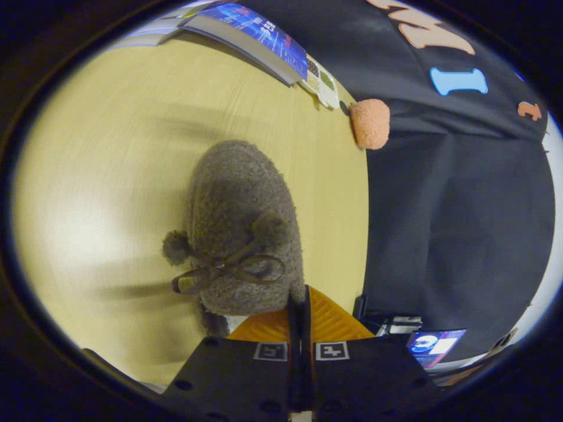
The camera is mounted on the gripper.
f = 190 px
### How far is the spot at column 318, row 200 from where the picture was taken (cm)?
Estimated at 30.2 cm.

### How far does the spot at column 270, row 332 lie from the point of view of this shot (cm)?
It's about 8.0 cm away.

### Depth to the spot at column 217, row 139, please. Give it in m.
About 0.183 m from the camera.

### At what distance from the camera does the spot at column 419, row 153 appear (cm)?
It's about 72.2 cm away.

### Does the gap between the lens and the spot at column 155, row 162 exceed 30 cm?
Nope.

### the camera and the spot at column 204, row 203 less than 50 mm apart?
Nope.

